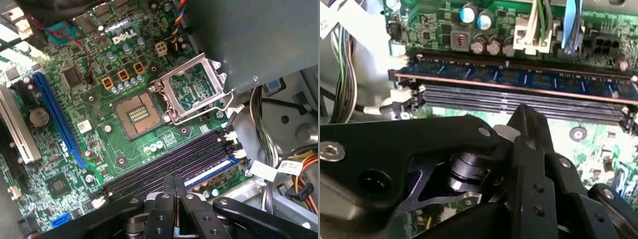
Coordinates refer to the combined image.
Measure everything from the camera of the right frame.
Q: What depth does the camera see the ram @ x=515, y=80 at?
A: 167 mm.
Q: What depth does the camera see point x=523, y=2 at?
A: 176 mm.
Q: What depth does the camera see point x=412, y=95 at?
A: 200 mm.
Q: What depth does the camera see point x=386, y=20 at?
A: 193 mm.
